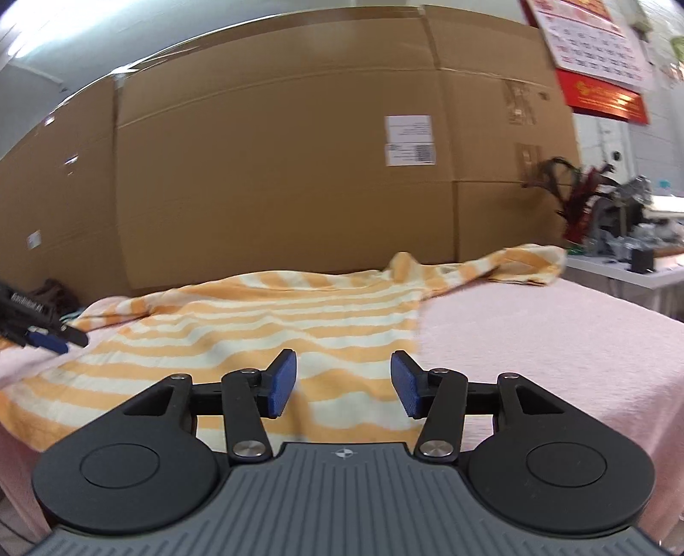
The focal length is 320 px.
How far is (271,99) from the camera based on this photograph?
0.450 metres

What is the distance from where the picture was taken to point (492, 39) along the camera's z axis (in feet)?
1.462

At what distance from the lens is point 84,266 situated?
515 mm

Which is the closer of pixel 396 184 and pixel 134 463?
pixel 134 463

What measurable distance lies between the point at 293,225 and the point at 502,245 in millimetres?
356

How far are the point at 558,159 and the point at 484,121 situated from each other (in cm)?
17.4

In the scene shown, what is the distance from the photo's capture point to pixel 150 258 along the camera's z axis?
0.498 m

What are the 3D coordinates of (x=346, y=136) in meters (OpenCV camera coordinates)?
(-0.005, -0.233, 0.464)

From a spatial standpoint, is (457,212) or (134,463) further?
(457,212)

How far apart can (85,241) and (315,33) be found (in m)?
0.599

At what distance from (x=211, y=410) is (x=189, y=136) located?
0.525 meters

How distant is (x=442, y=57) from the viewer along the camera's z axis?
44.5 cm

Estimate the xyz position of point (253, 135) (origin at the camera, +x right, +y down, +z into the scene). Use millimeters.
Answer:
(-156, -240, 460)

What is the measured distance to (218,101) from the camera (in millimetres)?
447

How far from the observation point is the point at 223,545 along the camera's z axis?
1.31 inches

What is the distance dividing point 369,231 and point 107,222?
0.497 m

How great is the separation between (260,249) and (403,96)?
0.343 m

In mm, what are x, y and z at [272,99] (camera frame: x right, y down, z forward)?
(-126, -303, 449)

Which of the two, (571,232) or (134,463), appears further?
(571,232)

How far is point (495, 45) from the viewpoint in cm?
44.8

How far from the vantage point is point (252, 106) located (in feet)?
1.479
